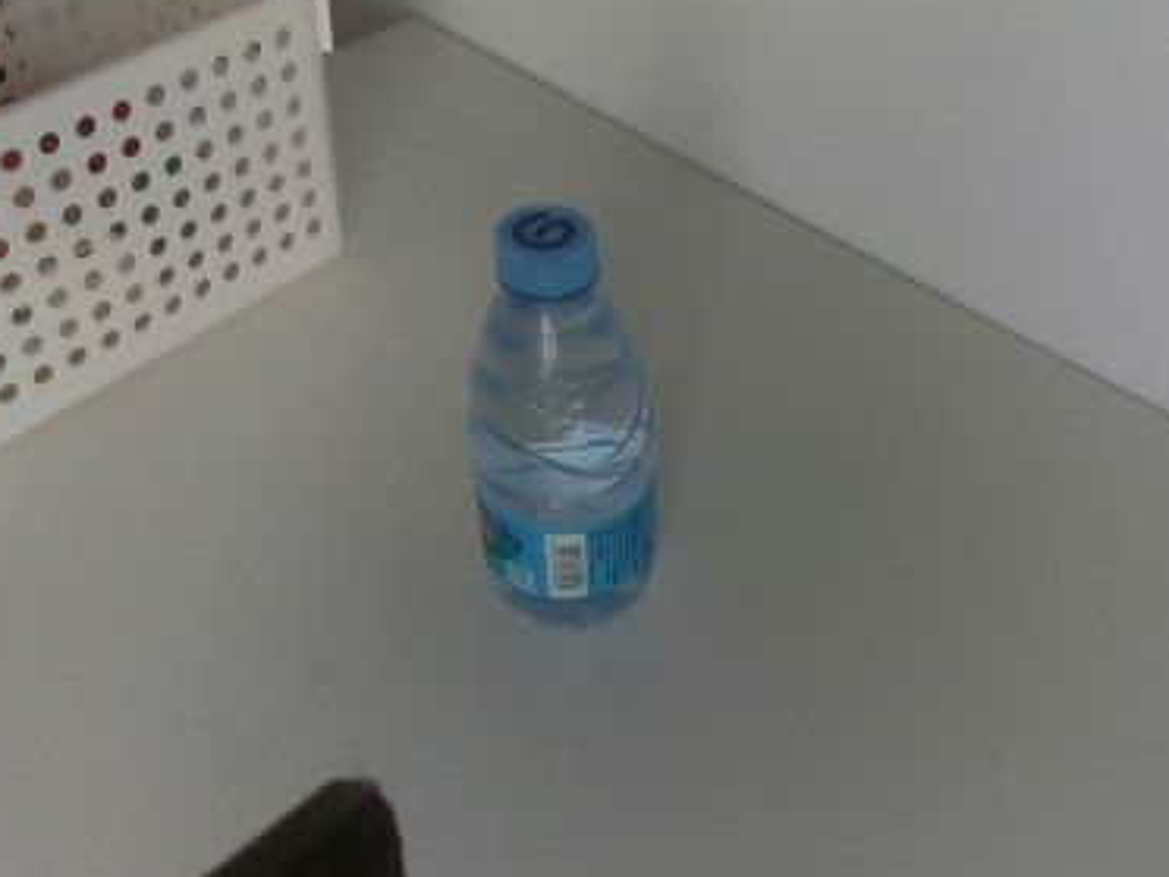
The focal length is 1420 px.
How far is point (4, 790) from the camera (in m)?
0.477
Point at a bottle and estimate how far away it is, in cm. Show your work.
Position in the image: (564, 419)
Opposite edges: (469, 408), (652, 408)
Apparent size = 652 - 469 = 183 px
Actual size ≈ 6.2 cm
Depth = focal length * actual size / apparent size = 1420 * 6.2 / 183 = 48.1 cm
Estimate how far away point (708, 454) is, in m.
0.618
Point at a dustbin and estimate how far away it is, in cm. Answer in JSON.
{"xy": [39, 152], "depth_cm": 51.3}
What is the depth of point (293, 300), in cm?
67.7
